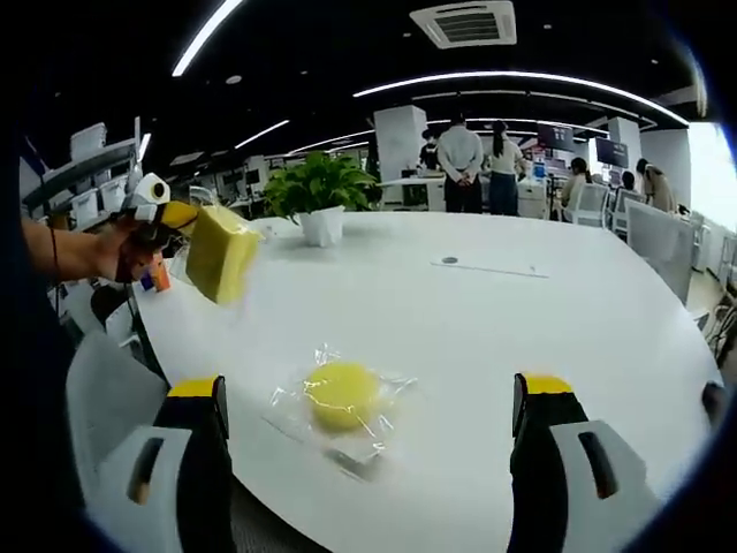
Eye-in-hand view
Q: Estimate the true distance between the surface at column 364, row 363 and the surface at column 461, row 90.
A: 5480 mm
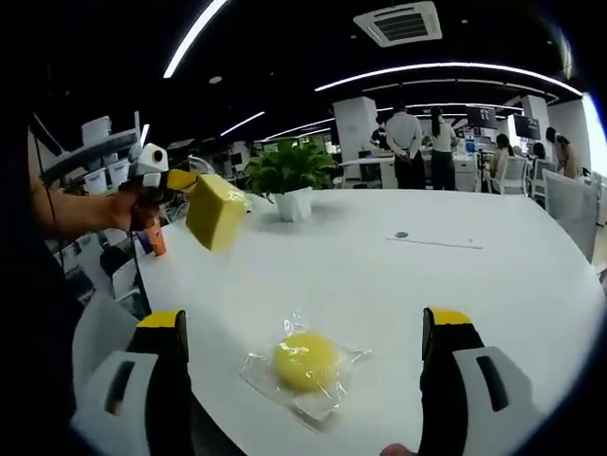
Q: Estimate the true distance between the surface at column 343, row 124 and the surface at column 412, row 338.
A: 6145 mm
